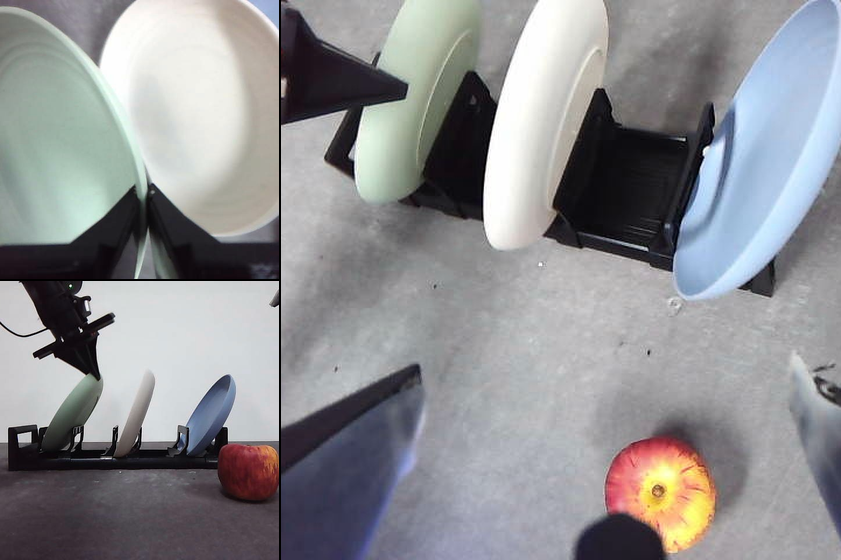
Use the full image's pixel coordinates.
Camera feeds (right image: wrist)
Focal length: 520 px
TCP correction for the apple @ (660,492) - Right 1.2in, down 6.6in
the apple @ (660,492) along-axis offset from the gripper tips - 5.5in
